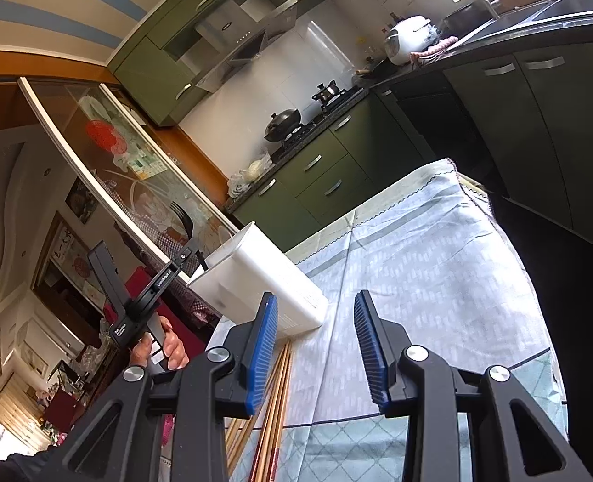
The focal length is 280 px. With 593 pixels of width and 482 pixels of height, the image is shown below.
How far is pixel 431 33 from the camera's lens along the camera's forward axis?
3.527ft

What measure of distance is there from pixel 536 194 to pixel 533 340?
985mm

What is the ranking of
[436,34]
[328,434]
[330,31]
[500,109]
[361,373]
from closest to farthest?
[328,434] → [361,373] → [500,109] → [436,34] → [330,31]

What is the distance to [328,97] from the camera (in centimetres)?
185.7

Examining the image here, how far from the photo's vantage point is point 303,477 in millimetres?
200

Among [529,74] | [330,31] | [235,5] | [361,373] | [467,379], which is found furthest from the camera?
[330,31]

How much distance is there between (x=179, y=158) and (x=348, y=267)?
1837 millimetres

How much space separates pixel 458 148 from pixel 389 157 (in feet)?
2.138

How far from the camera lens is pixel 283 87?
6.813 feet

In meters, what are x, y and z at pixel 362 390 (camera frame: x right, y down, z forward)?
(0.062, 0.146, 0.243)

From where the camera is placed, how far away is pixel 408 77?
1.050 metres

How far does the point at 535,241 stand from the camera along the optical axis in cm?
81.0

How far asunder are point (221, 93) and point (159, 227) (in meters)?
1.453

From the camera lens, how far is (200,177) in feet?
6.446

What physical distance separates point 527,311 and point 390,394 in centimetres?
19.4

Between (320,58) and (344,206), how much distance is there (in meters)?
1.268

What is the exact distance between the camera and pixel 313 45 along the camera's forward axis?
1.937m

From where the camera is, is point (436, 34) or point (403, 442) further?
point (436, 34)

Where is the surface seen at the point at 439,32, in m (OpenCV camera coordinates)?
(0.746, -1.107, 1.058)

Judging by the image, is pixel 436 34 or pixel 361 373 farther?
pixel 436 34

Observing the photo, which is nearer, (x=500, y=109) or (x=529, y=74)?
(x=529, y=74)

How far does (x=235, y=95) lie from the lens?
6.855ft

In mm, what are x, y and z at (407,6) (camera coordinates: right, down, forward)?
(667, -1458, 1203)
